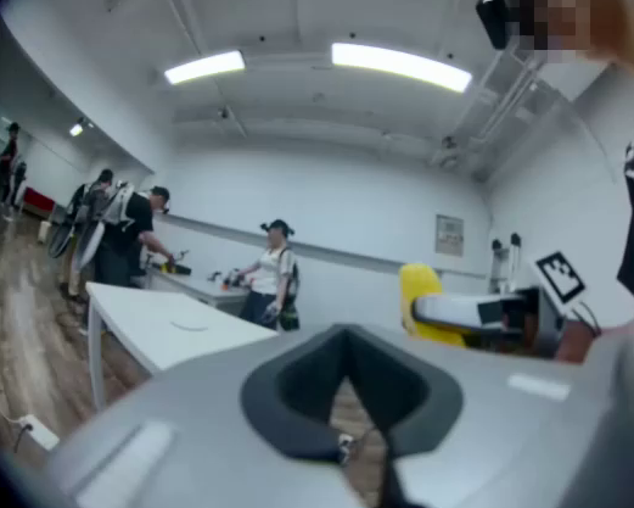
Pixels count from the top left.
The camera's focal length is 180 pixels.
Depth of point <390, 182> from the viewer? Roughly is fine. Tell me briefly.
Somewhere near 2.4 m.
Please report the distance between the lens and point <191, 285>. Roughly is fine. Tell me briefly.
The camera is 1.5 m from point <191, 285>.
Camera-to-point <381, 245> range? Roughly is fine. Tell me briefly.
Looks like 2.3 m.
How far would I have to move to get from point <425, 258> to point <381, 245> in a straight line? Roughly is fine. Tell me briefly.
~0.6 m
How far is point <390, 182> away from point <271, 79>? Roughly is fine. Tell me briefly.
Estimated: 2.2 m.
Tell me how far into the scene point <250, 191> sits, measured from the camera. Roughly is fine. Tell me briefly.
About 2.6 m.
